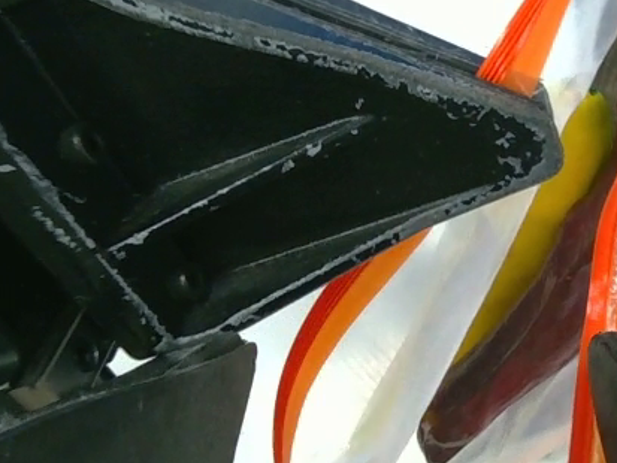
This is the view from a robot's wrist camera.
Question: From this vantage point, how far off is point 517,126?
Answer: Roughly 10.8 centimetres

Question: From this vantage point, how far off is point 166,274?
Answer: Roughly 12.2 centimetres

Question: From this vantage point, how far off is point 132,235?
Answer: Roughly 11.4 centimetres

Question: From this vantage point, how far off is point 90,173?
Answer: Roughly 11.4 centimetres

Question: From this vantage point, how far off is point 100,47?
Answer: Roughly 10.6 centimetres

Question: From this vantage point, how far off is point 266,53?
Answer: Roughly 10.0 centimetres

